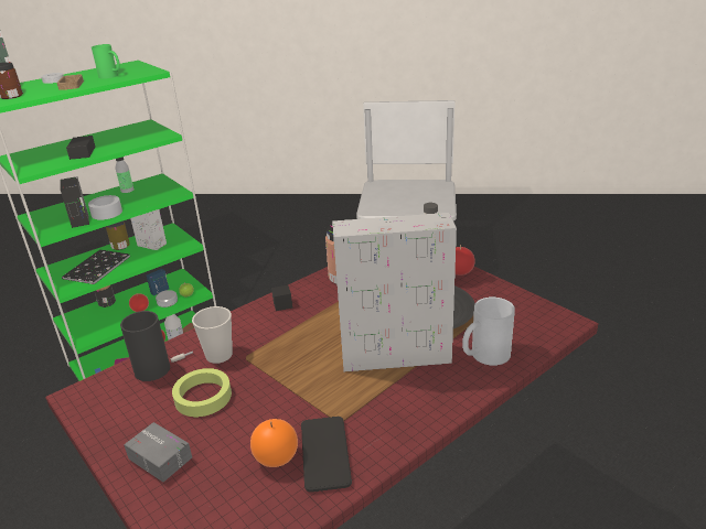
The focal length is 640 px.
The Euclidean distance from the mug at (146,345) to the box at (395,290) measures 45.8 cm.
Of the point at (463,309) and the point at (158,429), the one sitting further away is the point at (463,309).
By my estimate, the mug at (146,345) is 114.0 cm from the camera.
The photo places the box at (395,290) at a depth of 108.7 cm.
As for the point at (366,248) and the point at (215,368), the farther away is the point at (215,368).
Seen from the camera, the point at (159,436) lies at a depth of 100.7 cm.
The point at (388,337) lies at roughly 113.6 cm from the camera.
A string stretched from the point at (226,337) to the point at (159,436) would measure 24.0 cm.
